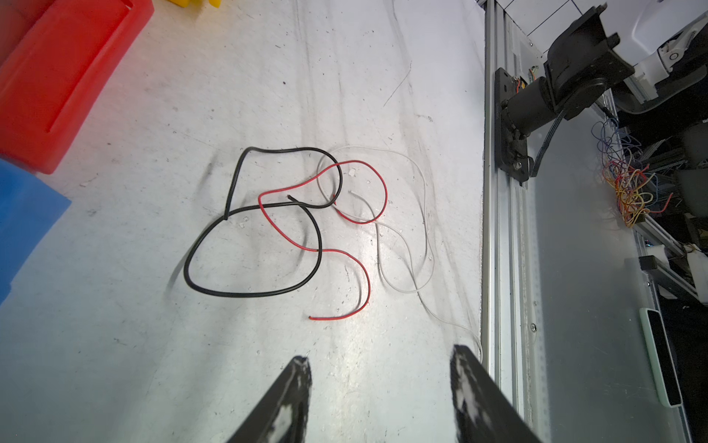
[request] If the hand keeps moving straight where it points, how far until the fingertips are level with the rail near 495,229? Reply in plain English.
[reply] That'd be 9.0 inches.
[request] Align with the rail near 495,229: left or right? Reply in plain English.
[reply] Pretty sure it's right.
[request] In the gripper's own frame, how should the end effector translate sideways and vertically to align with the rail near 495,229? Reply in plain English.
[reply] It's 6.7 inches right and 2.7 inches down in the gripper's frame.
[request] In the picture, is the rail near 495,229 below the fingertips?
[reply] No.
